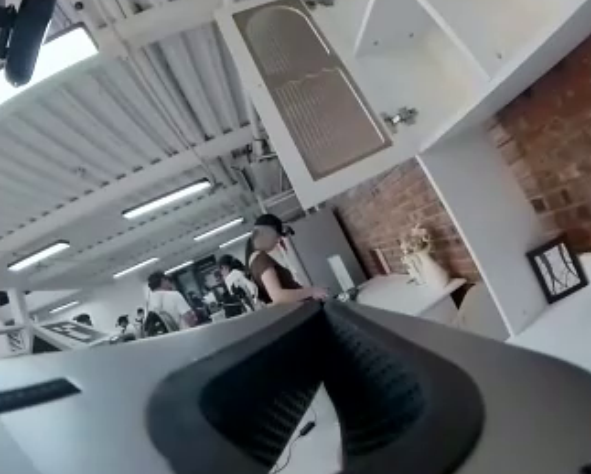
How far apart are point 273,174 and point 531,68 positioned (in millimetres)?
3734

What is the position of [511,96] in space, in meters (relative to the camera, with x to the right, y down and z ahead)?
(0.472, -0.286, 0.444)

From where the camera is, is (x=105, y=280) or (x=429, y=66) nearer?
(x=429, y=66)

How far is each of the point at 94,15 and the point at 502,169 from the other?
7.318 feet

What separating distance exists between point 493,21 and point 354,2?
486 mm

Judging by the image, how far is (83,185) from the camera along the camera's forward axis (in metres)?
2.991

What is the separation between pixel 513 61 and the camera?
0.266 m

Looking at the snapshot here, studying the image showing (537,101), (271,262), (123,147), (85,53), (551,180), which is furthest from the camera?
(123,147)

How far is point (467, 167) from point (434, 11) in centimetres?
39.1

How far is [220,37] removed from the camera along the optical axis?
5.960 ft

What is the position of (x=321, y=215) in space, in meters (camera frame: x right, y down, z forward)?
(0.255, -0.216, 2.782)

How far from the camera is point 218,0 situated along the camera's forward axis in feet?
4.368

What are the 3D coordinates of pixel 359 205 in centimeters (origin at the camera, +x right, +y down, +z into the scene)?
(49.9, -23.4, 212.3)

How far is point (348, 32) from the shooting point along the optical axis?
61.6cm

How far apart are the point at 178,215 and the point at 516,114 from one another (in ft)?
14.114

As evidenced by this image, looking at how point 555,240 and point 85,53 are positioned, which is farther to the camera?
point 85,53

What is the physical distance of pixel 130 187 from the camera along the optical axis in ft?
10.747

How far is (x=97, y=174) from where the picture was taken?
292.5 cm

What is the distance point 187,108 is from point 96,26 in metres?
1.317

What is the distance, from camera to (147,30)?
128.8 centimetres

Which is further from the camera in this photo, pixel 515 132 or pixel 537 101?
pixel 515 132

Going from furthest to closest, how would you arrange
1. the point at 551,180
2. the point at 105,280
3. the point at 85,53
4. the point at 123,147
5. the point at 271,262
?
the point at 105,280 → the point at 123,147 → the point at 271,262 → the point at 85,53 → the point at 551,180

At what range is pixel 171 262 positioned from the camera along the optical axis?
175.59 inches
